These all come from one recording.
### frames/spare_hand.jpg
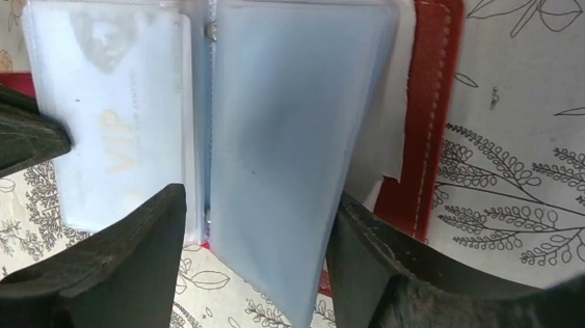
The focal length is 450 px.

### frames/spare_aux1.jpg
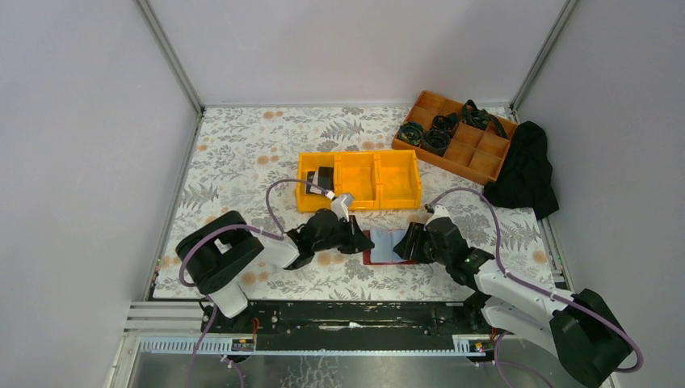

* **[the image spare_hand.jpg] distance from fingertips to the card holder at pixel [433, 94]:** 65mm
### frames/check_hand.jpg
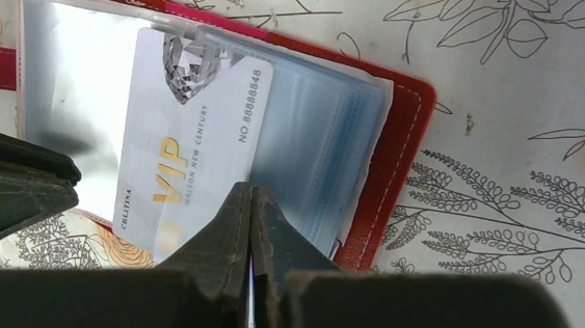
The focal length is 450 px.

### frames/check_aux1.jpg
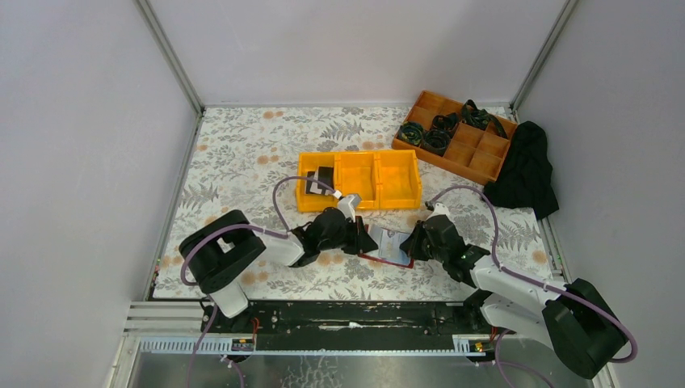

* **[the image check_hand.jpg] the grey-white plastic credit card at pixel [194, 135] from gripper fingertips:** 30mm
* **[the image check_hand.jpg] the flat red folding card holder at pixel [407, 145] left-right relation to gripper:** right
